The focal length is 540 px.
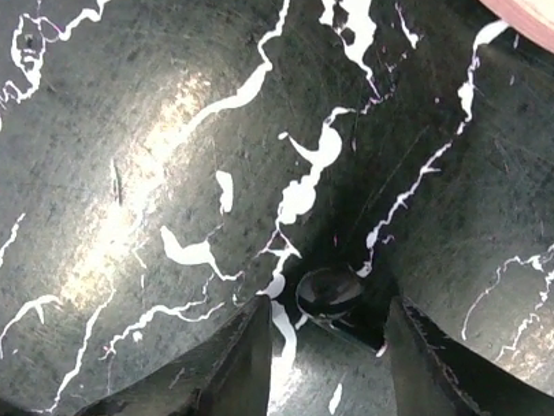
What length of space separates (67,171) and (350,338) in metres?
0.09

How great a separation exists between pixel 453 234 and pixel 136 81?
3.68 inches

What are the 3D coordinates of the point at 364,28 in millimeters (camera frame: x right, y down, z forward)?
(22, -45, 135)

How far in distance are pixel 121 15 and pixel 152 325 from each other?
3.32 inches

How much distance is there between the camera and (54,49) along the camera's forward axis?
0.15 m

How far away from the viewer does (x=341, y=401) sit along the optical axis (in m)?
0.16

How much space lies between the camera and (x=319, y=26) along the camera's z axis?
137mm

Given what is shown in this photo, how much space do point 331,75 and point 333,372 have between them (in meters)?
0.08

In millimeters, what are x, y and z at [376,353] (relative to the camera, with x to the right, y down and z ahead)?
(29, 42, 151)

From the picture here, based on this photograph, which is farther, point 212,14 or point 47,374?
point 47,374

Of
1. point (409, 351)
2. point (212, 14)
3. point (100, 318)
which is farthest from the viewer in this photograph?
point (100, 318)

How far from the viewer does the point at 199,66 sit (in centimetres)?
14.3

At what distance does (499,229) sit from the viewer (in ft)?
0.46

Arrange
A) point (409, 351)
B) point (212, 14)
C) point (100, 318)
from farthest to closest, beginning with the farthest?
point (100, 318)
point (212, 14)
point (409, 351)

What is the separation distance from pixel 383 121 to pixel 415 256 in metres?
0.04

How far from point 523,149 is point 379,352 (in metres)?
0.07

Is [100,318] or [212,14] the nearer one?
[212,14]

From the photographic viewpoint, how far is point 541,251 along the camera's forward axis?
0.459 feet

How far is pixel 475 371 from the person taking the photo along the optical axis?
0.09m

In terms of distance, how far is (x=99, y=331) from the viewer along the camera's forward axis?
16.1 centimetres

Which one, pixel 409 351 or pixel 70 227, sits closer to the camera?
pixel 409 351

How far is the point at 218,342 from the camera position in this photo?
0.347ft

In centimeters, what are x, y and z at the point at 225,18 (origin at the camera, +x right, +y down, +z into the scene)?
(-1.3, -4.8, 13.9)
